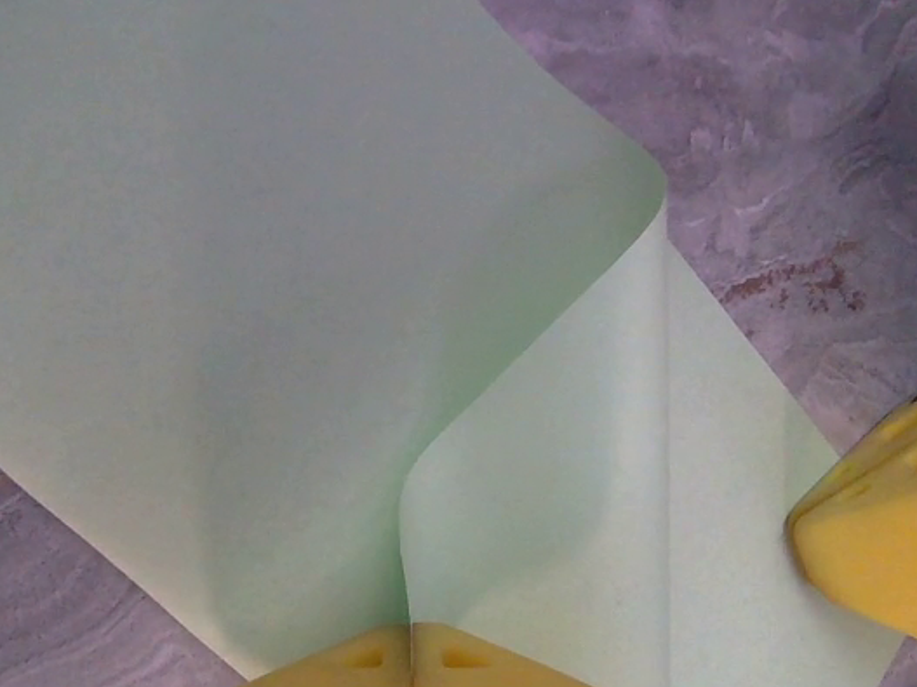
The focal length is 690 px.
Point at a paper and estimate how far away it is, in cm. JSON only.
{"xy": [202, 251], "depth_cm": 9.2}
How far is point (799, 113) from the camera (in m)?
0.132
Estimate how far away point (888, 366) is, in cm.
13.7
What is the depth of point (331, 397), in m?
0.097
